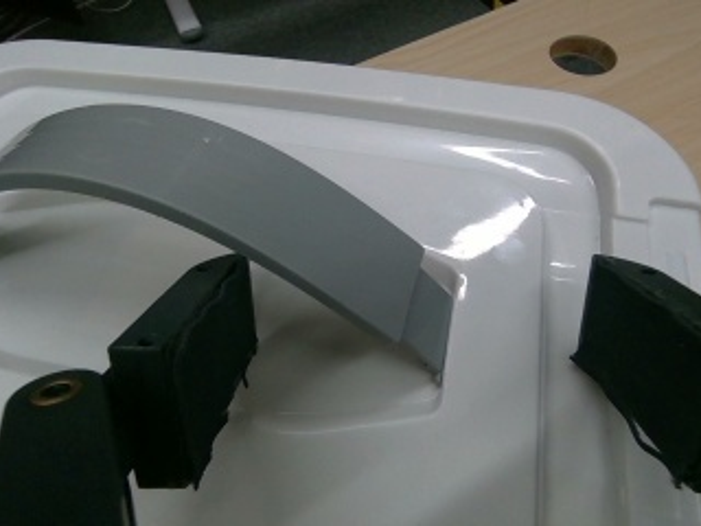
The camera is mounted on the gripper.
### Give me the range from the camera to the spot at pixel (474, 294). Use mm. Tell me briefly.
147 mm or so.

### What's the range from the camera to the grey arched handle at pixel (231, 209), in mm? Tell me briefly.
Depth: 86 mm.

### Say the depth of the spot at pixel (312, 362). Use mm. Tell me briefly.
132 mm from the camera.

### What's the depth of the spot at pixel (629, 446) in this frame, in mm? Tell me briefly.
Approximately 96 mm.

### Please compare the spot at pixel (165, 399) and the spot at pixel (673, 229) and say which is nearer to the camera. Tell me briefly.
Going with the spot at pixel (165, 399).

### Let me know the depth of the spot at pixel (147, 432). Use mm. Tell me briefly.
Estimated at 70 mm.

